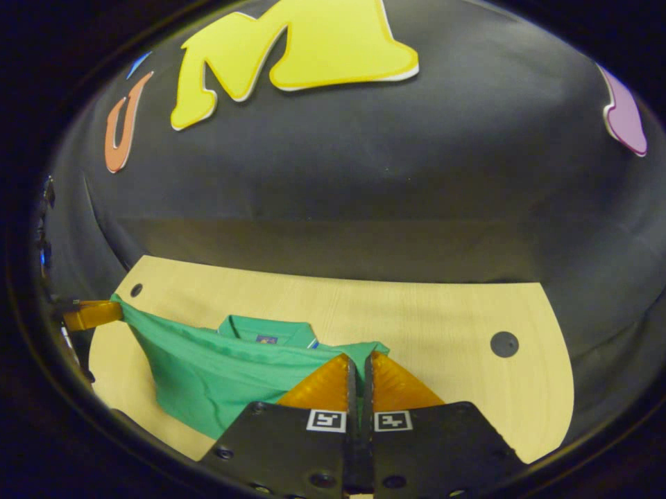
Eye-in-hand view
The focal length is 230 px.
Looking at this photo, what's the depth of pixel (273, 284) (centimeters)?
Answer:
50.3
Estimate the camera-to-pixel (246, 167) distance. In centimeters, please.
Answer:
30.2
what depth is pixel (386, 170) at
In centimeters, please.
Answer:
26.7
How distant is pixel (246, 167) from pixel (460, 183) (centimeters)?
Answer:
31.2
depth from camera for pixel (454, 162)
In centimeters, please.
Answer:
23.0
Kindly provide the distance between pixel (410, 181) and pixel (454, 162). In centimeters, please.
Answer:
6.7
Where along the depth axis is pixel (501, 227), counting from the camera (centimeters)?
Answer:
28.7
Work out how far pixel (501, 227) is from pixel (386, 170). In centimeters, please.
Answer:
22.3
